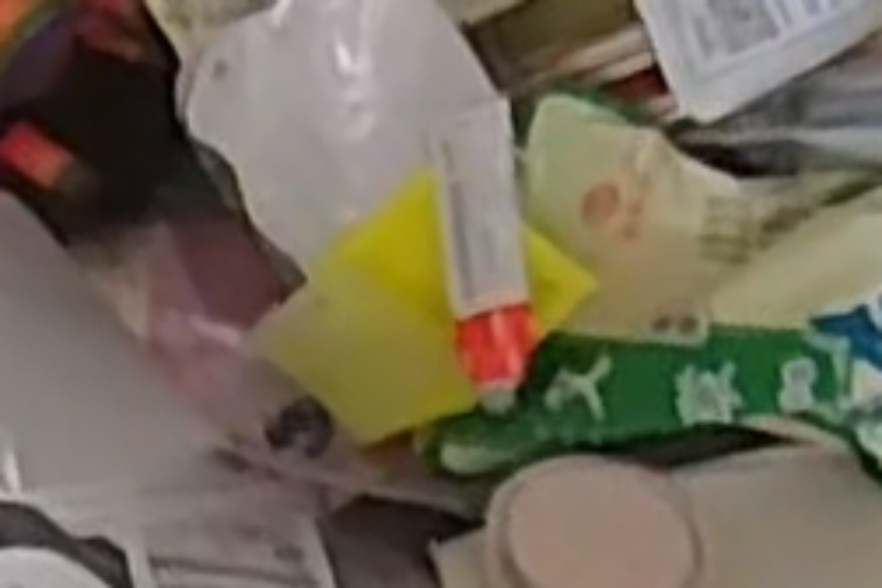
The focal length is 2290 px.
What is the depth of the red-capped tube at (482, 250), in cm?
77.9
